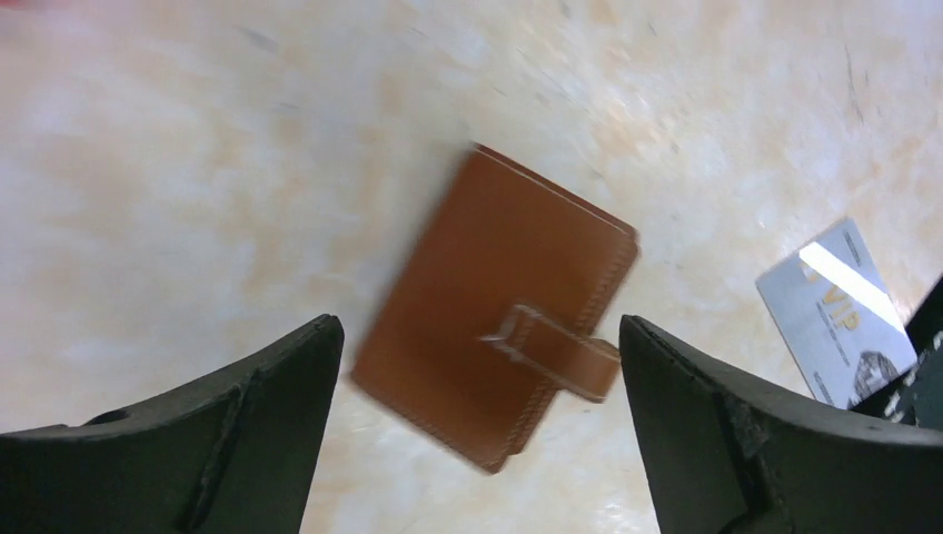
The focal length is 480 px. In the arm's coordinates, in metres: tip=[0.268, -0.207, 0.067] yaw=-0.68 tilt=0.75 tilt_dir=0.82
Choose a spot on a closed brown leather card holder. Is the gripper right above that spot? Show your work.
Closed brown leather card holder: pixel (495, 306)
Spot straight below the gripper: (476, 316)
Gap right in the image ≈ 0.007 m
Gap up in the image ≈ 0.004 m
Image right, in the arm's axes = (cos(yaw), sin(yaw)) = (cos(-0.68), sin(-0.68)) = (0.778, -0.629)
Image up, in the arm's axes = (-sin(yaw), cos(yaw)) = (0.629, 0.778)
Move = gap right × image right + gap up × image up = 0.007 × (0.778, -0.629) + 0.004 × (0.629, 0.778) = (0.008, -0.001) m
New position = tip + move = (0.268, -0.207) + (0.008, -0.001) = (0.276, -0.208) m
Distance to move = √(0.008² + (-0.001)²) = 0.008 m
Lined up (within 0.02 m)? 0.008 < 0.02, so yes
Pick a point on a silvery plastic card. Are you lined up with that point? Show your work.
Silvery plastic card: pixel (836, 309)
Spot straight below the gripper: (476, 316)
Gap right in the image ≈ 0.170 m
Gap up in the image ≈ -0.009 m
Image right, in the arm's axes = (cos(yaw), sin(yaw)) = (cos(-0.68), sin(-0.68)) = (0.778, -0.629)
Image up, in the arm's axes = (-sin(yaw), cos(yaw)) = (0.629, 0.778)
Move = gap right × image right + gap up × image up = 0.170 × (0.778, -0.629) + (-0.009) × (0.629, 0.778) = (0.127, -0.114) m
New position = tip + move = (0.268, -0.207) + (0.127, -0.114) = (0.395, -0.321) m
Distance to move = √(0.127² + (-0.114)²) = 0.171 m
Lined up (within 0.02 m)? 0.171 ≥ 0.02, so no
